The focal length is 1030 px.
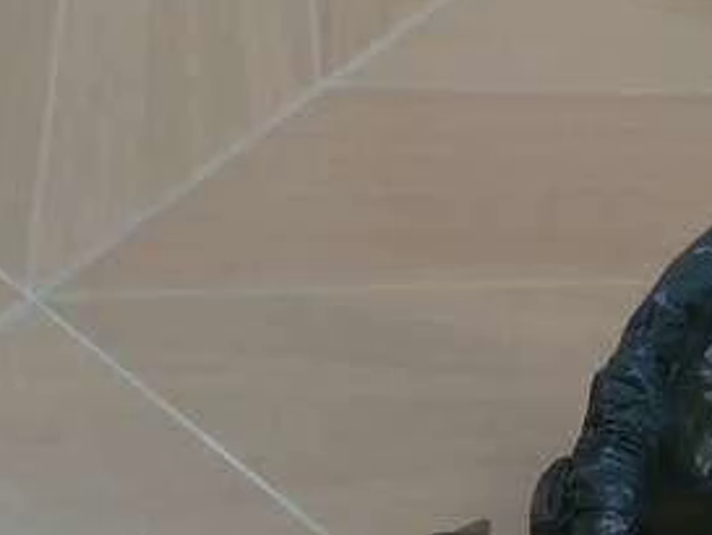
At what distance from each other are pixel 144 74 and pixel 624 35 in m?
0.29

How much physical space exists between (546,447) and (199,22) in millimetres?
326

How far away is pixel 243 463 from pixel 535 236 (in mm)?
198

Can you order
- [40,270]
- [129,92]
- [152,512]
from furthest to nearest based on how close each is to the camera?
[129,92]
[40,270]
[152,512]

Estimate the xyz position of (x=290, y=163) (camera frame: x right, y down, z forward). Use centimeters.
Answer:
(-3.3, -5.5, 56.5)

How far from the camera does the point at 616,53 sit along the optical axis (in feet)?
2.10

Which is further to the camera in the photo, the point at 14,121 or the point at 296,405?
the point at 14,121

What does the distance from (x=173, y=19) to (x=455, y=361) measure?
0.27 metres

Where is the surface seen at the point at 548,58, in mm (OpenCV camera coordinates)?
(119, -128, 631)

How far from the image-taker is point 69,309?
1.644ft

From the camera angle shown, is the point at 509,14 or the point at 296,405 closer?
the point at 296,405

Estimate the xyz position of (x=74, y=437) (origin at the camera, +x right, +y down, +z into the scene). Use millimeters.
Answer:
(-120, 74, 462)

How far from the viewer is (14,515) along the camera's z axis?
440mm

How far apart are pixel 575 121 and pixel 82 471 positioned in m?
0.33

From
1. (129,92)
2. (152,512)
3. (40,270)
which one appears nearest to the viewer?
(152,512)

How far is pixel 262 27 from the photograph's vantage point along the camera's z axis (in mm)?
626

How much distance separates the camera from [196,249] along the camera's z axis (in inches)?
20.69

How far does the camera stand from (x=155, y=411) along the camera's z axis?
0.47 meters

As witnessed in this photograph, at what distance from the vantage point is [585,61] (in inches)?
24.91

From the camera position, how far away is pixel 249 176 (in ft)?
1.83

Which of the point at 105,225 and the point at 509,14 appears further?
the point at 509,14

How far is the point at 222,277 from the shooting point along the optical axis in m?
0.52

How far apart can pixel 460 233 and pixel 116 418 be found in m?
0.20
